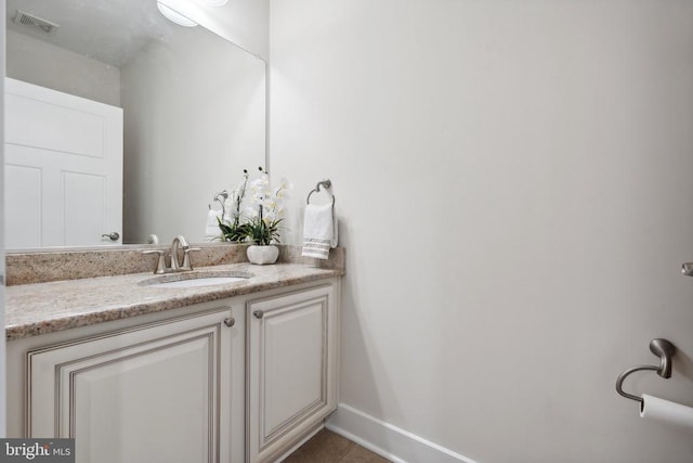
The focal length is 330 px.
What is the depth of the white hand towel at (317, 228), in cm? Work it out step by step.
Edge pixels: (322, 204), (318, 259)
Actual size ≈ 25.6 cm
Apparent size = √((322 − 318)² + (259 − 204)²) = 55 px
Depth = focal length × actual size / apparent size = 330 × 25.6 / 55 = 153.6 cm
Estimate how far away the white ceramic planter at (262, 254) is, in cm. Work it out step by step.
Edge pixels: (246, 254), (279, 253)
Actual size ≈ 17.1 cm
Apparent size = √((279 − 246)² + (254 − 253)²) = 33 px
Depth = focal length × actual size / apparent size = 330 × 17.1 / 33 = 171.0 cm
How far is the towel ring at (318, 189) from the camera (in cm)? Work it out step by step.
Edge pixels: (305, 199), (335, 199)
Actual size ≈ 14.6 cm
Apparent size = 335 − 305 = 30 px
Depth = focal length × actual size / apparent size = 330 × 14.6 / 30 = 160.6 cm
